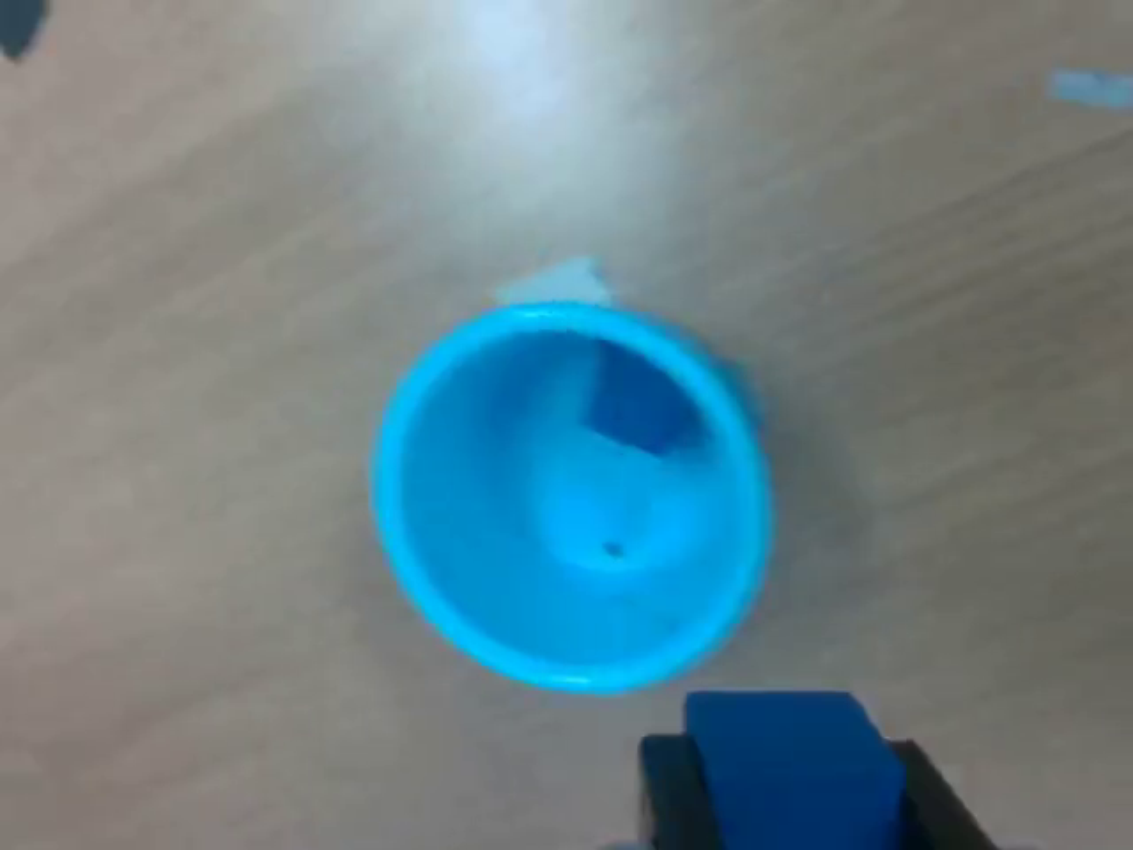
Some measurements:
### The blue cup width? (in mm)
About 99 millimeters across.

### In this picture, how far from the camera is the blue cup? (in mm)
Depth: 337 millimeters.

